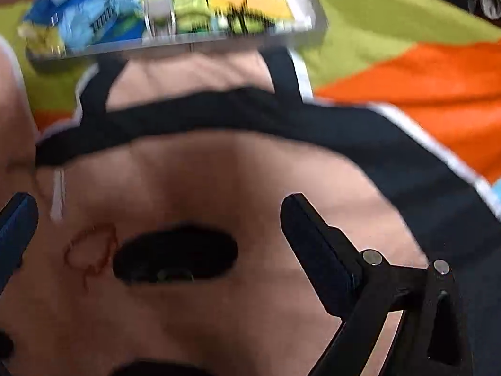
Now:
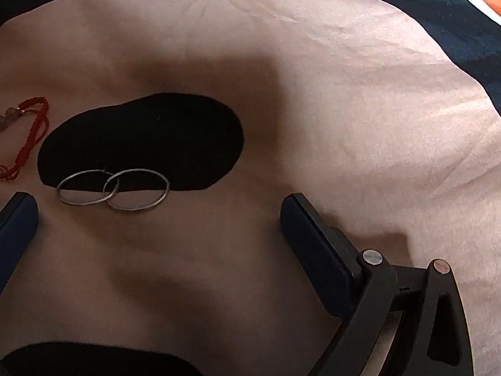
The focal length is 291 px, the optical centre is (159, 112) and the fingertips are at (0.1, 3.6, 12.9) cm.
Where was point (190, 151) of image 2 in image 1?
[205, 258]
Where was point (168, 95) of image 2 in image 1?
[192, 225]
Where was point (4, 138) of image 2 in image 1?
[85, 247]
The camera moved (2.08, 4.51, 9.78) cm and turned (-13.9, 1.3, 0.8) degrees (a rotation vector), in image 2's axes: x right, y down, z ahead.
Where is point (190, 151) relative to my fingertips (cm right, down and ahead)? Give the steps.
Same point in image 1: (205, 258)
Lens distortion: too large to triangulate
Depth by eye ≈ 13.0 cm
Right of the camera = (x - centre x) × depth / focal length = (190 - 159) × 13.0 / 291 = 1.4 cm
Down from the camera = (y - centre y) × depth / focal length = (151 - 112) × 13.0 / 291 = 1.7 cm
From the fingertips = (right, down, depth) - fingertips = (1.4, 1.7, 13.0) - (0.1, 3.6, 12.9) = (1.3, -1.9, 0.1) cm
Between the fingers? maybe
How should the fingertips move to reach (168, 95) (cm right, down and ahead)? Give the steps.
Same point in image 1: (192, 225)
Lens distortion: too large to triangulate
Depth by eye ≈ 14.5 cm
Right of the camera = (x - centre x) × depth / focal length = (168 - 159) × 14.5 / 291 = 0.4 cm
Down from the camera = (y - centre y) × depth / focal length = (95 - 112) × 14.5 / 291 = -0.8 cm
From the fingertips = (right, down, depth) - fingertips = (0.4, -0.8, 14.5) - (0.1, 3.6, 12.9) = (0.3, -4.4, 1.6) cm
Between the fingers? no
